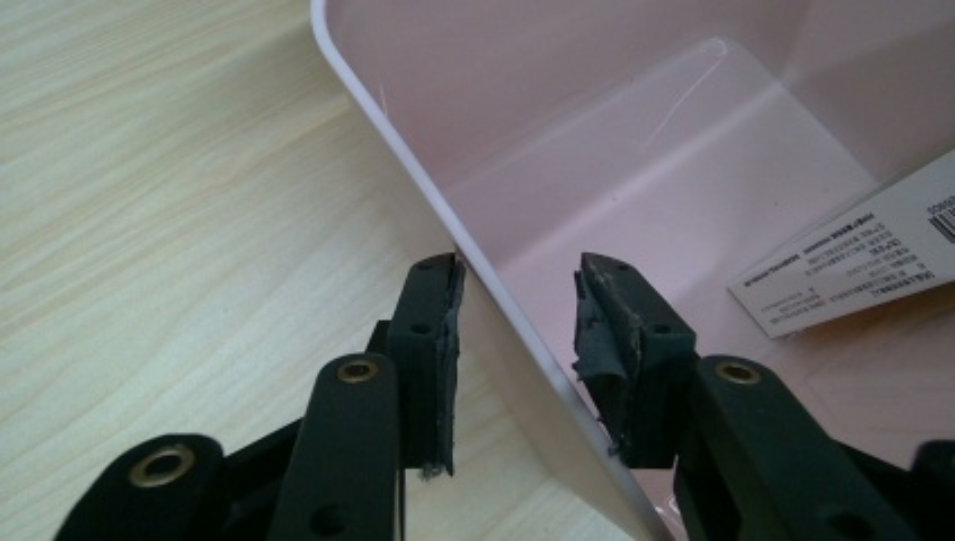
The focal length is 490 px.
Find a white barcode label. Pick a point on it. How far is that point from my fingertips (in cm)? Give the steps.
Where the fingertips would meet: pixel (518, 303), depth: about 11.4 cm
White barcode label: pixel (872, 255), depth: about 14.1 cm
Ahead = object depth - fingertip depth = 14.1 - 11.4 = 2.7 cm
Right of the fingertips: about 10.5 cm
Down from the fingertips: about -1.2 cm
Straight-line distance = sqrt(ahead^2 + right^2 + down^2) = sqrt(2.7^2 + 10.5^2 + (-1.2)^2) = 10.9 cm
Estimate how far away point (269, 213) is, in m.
0.22
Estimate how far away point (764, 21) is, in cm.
24.1
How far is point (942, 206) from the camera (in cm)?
10.3
